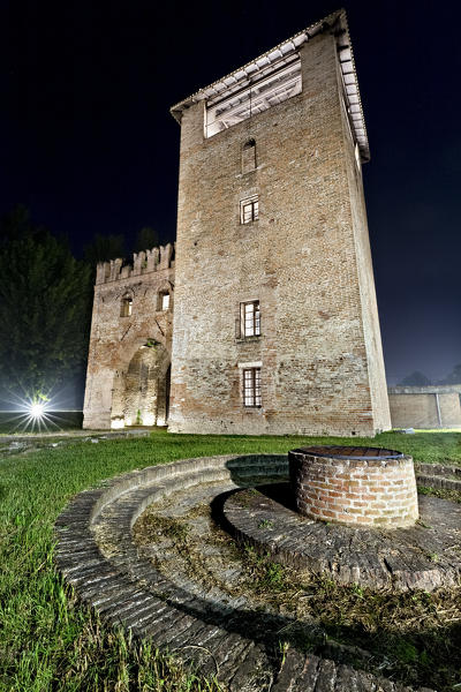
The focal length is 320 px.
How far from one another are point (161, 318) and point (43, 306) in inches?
280

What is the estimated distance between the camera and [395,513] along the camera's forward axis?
3.17 metres

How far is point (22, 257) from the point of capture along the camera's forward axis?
18344 millimetres

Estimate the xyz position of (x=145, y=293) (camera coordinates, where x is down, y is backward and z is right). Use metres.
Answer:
(-2.94, -18.08, -4.75)

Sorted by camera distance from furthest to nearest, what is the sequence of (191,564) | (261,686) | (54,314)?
1. (54,314)
2. (191,564)
3. (261,686)

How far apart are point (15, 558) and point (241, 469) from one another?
458 cm

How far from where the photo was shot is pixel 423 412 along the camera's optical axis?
23719mm

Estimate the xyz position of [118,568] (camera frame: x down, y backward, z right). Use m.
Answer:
(1.53, -2.22, -0.77)

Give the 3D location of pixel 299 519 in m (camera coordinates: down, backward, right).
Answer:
(1.82, -3.38, 0.72)

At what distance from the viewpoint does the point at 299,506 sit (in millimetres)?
3561

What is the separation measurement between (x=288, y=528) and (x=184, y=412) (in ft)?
34.5

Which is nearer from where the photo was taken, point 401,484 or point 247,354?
point 401,484

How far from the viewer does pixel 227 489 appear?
17.0ft

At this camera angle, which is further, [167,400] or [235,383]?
[167,400]

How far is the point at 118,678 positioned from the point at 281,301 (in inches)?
449

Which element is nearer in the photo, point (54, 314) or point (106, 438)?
point (106, 438)

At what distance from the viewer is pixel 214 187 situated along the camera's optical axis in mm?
14703

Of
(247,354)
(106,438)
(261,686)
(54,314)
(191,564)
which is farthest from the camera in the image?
(54,314)

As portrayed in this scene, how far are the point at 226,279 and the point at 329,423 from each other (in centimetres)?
693

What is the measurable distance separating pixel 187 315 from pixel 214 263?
253cm

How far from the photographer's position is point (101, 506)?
383 cm

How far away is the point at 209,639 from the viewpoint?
4.83 ft

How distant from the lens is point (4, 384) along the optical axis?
18.1 metres
